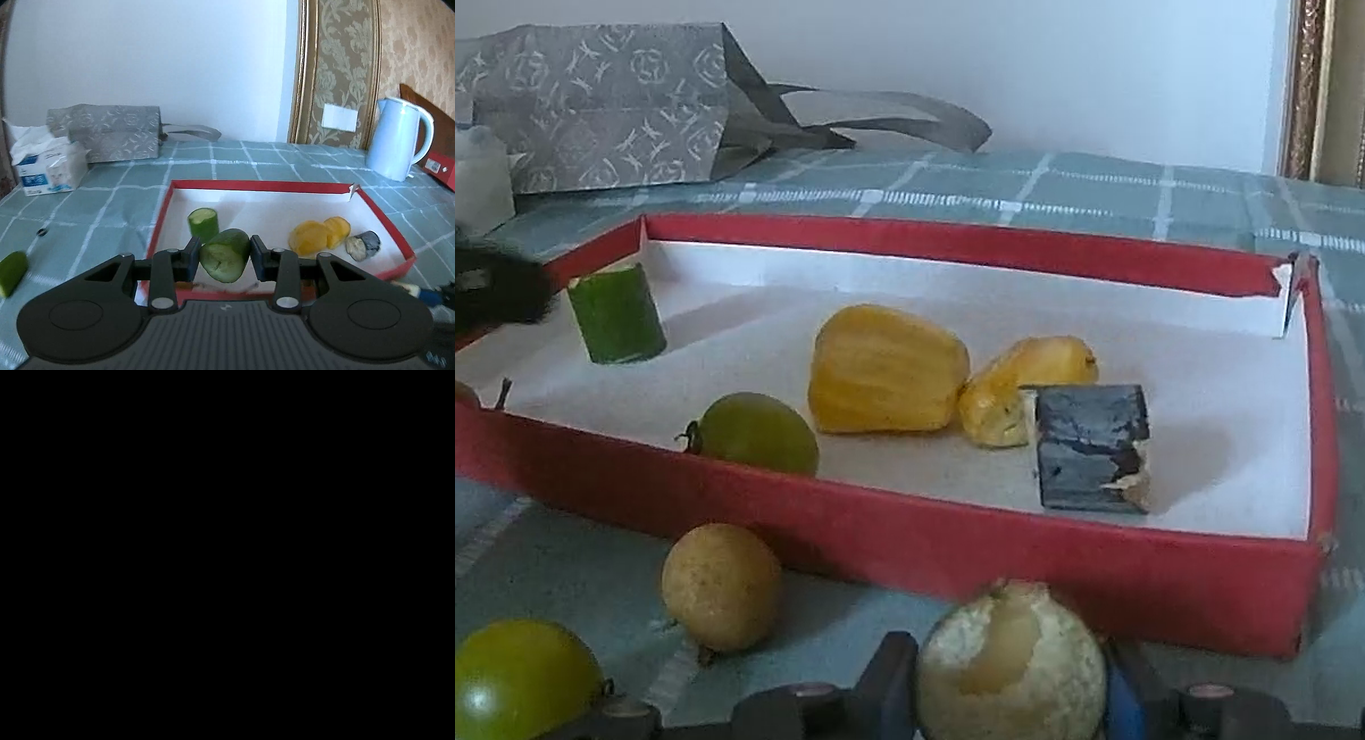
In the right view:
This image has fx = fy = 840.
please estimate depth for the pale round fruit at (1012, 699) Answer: ~0.109 m
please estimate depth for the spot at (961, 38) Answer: ~0.788 m
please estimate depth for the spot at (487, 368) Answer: ~0.323 m
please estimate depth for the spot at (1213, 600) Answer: ~0.172 m
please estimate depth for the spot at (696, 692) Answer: ~0.178 m
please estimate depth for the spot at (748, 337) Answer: ~0.344 m
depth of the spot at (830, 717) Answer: ~0.090 m
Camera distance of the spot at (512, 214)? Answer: ~0.579 m
